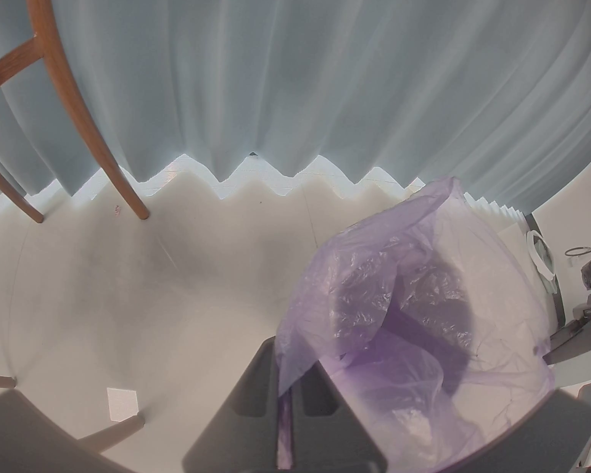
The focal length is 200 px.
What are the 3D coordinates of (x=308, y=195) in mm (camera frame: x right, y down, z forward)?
(35, -111, 540)

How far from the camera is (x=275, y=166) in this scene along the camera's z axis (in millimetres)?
515

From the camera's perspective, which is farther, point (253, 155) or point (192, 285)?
point (253, 155)

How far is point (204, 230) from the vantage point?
415 mm

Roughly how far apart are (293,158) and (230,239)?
0.24 metres

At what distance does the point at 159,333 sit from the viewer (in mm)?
300

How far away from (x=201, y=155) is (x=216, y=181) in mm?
79

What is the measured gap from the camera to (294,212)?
19.75 inches

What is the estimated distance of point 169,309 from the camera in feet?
1.07

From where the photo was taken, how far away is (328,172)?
0.61 metres

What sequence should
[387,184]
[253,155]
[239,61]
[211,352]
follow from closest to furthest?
[239,61] → [211,352] → [253,155] → [387,184]

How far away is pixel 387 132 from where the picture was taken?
1.402ft

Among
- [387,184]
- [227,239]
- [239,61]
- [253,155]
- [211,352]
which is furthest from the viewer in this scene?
[387,184]

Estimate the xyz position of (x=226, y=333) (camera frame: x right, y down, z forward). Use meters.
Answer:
(-0.129, 0.183, 0.338)

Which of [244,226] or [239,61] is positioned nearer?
[239,61]

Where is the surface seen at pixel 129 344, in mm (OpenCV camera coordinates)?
(-313, 207, 272)

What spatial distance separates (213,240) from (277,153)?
10.48 inches

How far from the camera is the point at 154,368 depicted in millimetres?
269

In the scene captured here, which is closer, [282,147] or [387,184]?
[282,147]

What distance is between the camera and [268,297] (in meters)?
0.39

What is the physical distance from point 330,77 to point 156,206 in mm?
465

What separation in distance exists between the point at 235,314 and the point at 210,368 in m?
0.11

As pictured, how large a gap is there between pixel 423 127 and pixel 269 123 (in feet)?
1.44
